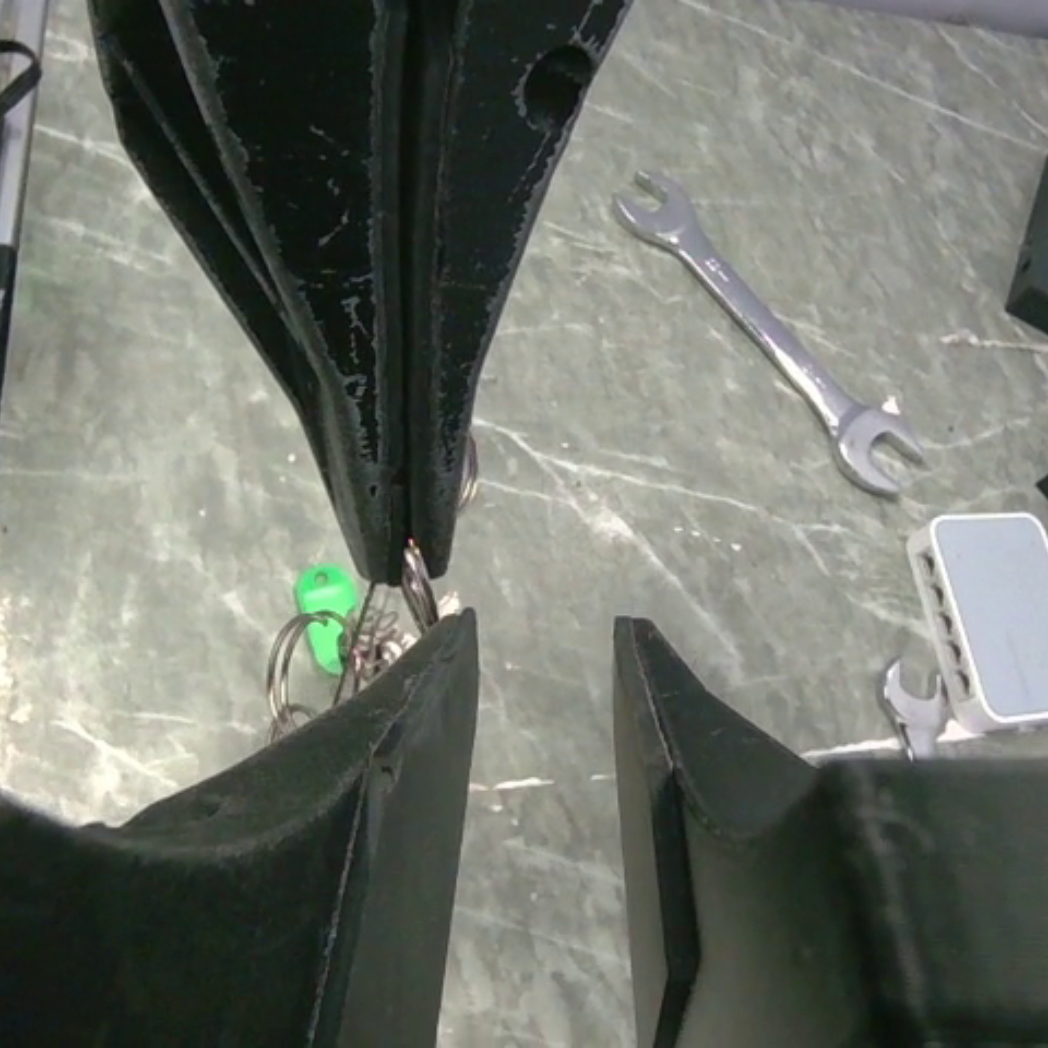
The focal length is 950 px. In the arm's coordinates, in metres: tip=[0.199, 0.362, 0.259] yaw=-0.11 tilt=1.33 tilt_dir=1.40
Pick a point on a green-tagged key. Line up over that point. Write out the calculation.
Green-tagged key: pixel (324, 588)
Where the gripper would land: (408, 840)
Error right in the image ≈ -0.043 m
Error up in the image ≈ 0.098 m
Image right, in the arm's axes = (cos(yaw), sin(yaw)) = (cos(-0.11), sin(-0.11)) = (0.994, -0.110)
Image up, in the arm's axes = (-sin(yaw), cos(yaw)) = (0.110, 0.994)
Move = error right * image right + error up * image up = -0.043 * (0.994, -0.110) + 0.098 * (0.110, 0.994) = (-0.032, 0.102) m
Target = tip + move = (0.199, 0.362) + (-0.032, 0.102) = (0.167, 0.464) m
Length of the move = sqrt((-0.032)^2 + 0.102^2) = 0.107 m
Already lined up (within 0.02 m)? 0.107 >= 0.02, so no
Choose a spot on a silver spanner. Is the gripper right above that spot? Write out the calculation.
Silver spanner: pixel (856, 424)
Where the gripper would land: (408, 840)
Error right in the image ≈ 0.215 m
Error up in the image ≈ 0.215 m
Image right, in the arm's axes = (cos(yaw), sin(yaw)) = (cos(-0.11), sin(-0.11)) = (0.994, -0.110)
Image up, in the arm's axes = (-sin(yaw), cos(yaw)) = (0.110, 0.994)
Move = error right * image right + error up * image up = 0.215 * (0.994, -0.110) + 0.215 * (0.110, 0.994) = (0.237, 0.190) m
Target = tip + move = (0.199, 0.362) + (0.237, 0.190) = (0.436, 0.552) m
Length of the move = sqrt(0.237^2 + 0.190^2) = 0.304 m
Lined up (within 0.02 m)? 0.304 >= 0.02, so no
